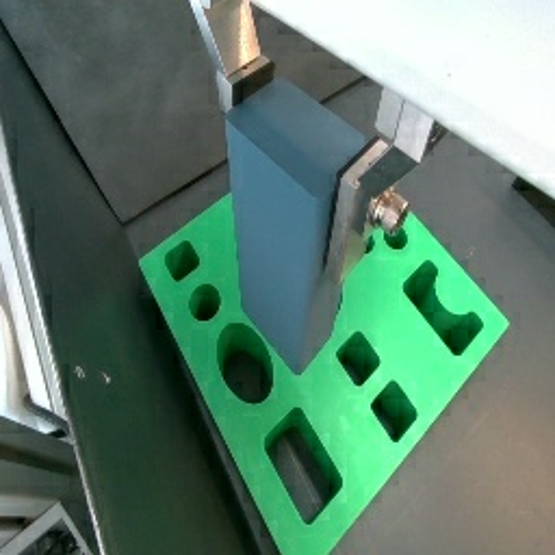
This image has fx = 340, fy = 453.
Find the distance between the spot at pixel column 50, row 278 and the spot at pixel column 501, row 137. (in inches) ~8.6 in
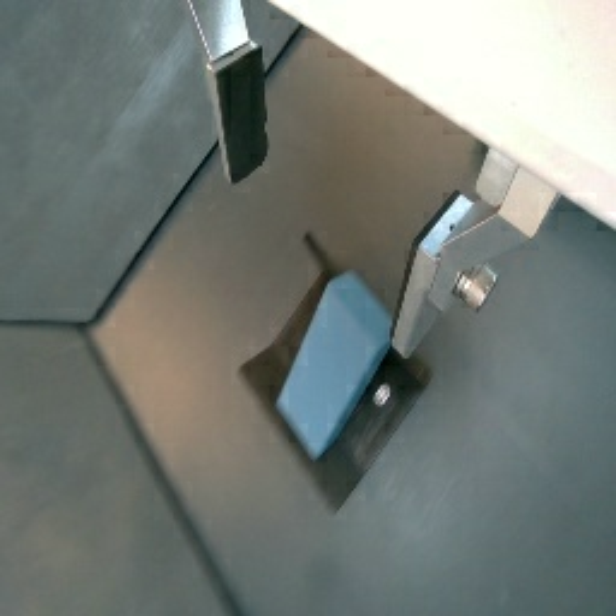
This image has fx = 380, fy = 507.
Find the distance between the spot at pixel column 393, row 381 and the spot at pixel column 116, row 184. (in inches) ~12.5 in
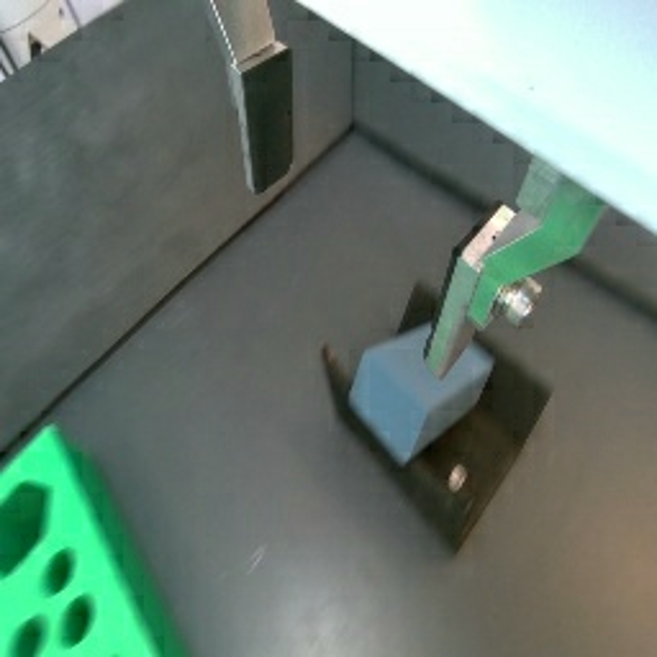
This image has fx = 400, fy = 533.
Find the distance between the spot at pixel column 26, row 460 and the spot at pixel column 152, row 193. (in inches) ~8.7 in
